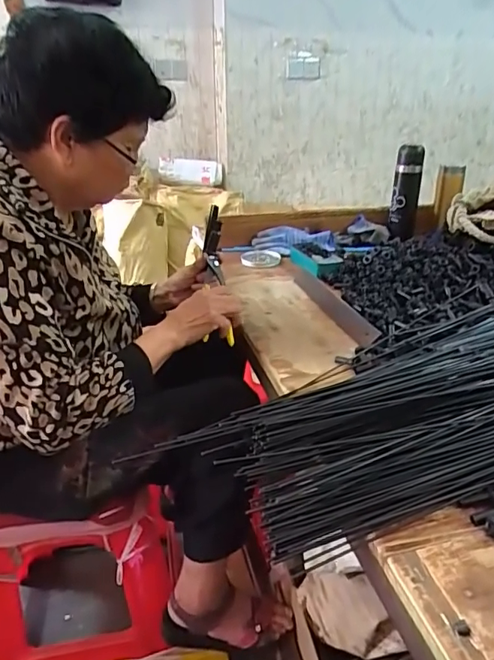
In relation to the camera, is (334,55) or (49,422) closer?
(49,422)

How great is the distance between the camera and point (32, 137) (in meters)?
0.670

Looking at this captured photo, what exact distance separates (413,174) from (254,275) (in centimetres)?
47.8

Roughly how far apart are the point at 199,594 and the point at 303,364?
1.537ft

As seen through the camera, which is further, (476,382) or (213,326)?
(213,326)

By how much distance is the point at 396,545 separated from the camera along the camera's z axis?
44.7 cm

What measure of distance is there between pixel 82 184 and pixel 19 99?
0.433 ft

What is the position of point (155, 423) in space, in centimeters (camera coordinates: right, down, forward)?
(-14.3, 14.6, 78.3)

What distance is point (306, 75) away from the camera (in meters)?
2.588

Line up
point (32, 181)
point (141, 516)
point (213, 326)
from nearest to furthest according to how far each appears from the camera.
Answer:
point (32, 181) < point (213, 326) < point (141, 516)

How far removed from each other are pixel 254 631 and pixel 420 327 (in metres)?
0.622

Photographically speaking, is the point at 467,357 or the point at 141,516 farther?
the point at 141,516

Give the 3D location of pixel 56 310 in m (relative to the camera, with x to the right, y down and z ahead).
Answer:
(-0.253, -0.025, 0.668)

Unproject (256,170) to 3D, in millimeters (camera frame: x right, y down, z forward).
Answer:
(49, -825, 2601)

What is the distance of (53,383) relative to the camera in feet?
2.069

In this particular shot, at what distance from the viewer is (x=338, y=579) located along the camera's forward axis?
0.914 meters

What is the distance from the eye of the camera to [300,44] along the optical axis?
8.423ft

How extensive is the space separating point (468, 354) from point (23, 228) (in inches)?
23.09

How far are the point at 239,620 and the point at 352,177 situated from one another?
2.373 metres

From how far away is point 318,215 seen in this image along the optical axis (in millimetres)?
1232

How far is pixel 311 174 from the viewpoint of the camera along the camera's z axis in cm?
275.8

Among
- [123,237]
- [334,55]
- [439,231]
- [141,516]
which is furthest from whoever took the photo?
[334,55]

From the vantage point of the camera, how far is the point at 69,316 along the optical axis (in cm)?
71.4
